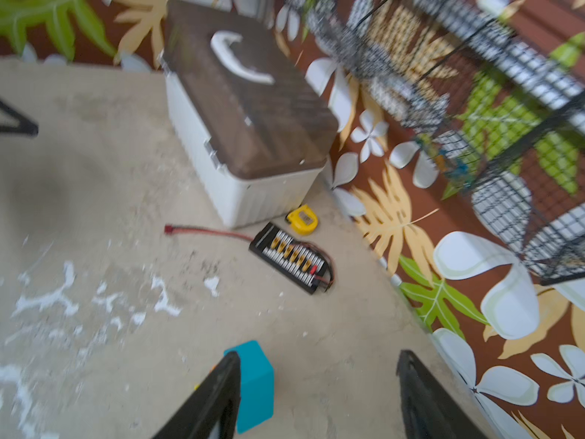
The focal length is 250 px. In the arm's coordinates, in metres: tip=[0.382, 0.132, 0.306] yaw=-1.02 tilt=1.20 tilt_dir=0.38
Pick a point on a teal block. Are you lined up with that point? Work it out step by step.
Teal block: at (256, 410)
Spot straight below the gripper: (244, 408)
Offset right in the image ≈ 0.010 m
Offset up in the image ≈ 0.000 m
Image right, in the arm's axes = (cos(yaw), sin(yaw)) = (cos(-1.02), sin(-1.02)) = (0.523, -0.852)
Image up, in the arm's axes = (-sin(yaw), cos(yaw)) = (0.852, 0.523)
Move = offset right · image right + offset up · image up = 0.010 · (0.523, -0.852) + 0.000 · (0.852, 0.523) = (0.005, -0.009) m
New position = tip + move = (0.382, 0.132) + (0.005, -0.009) = (0.387, 0.123) m
Length of the move = √(0.005² + (-0.009)²) = 0.010 m
Lined up (within 0.02 m)? 0.010 < 0.02, so yes
